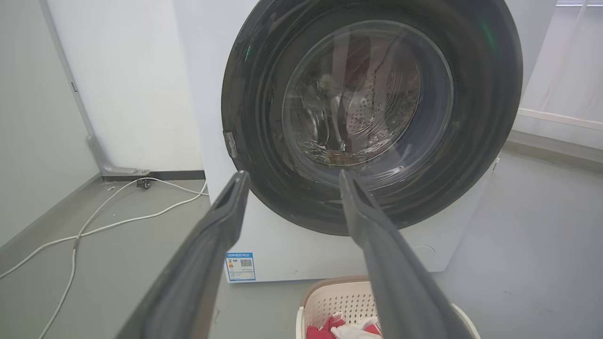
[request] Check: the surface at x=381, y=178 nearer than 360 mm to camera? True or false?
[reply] False.
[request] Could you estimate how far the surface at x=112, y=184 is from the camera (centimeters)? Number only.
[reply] 114.1
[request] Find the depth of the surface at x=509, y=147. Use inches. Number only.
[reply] 56.7
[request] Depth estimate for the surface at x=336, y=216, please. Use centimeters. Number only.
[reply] 49.3
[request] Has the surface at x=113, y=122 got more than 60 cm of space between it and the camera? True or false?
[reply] True.
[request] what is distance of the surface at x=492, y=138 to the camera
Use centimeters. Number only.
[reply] 40.5
